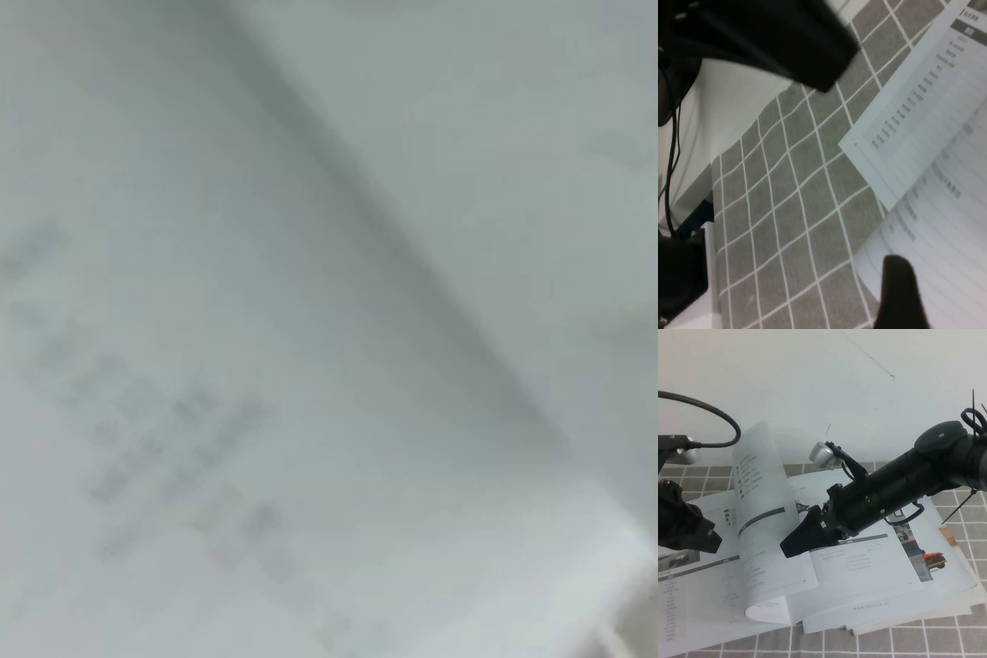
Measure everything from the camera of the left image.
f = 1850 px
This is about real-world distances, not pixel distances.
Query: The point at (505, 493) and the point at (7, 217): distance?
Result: 0.090 m
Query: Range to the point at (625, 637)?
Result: 0.303 m
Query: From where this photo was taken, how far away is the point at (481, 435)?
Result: 0.287 m
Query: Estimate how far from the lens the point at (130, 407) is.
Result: 0.262 m
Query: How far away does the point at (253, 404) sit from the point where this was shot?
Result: 0.272 m
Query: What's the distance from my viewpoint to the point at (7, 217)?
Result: 0.253 m
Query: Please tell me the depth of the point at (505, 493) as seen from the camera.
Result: 0.289 m
